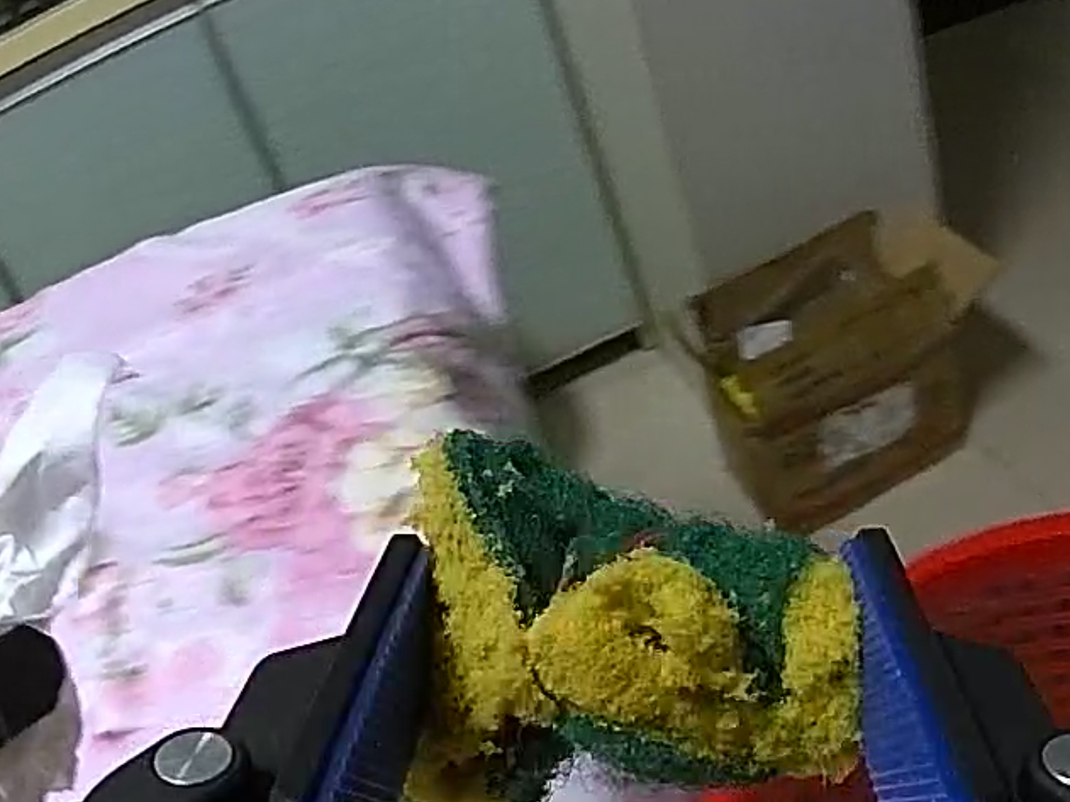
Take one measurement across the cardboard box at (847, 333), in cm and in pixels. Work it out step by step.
Actual size ≈ 29.3 cm
Edges: (803, 244), (915, 470)
Size in the image = √((915 - 803)² + (470 - 244)²) = 252 px
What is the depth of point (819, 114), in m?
1.12
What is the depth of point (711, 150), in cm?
109.1
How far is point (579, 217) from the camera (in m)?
1.38
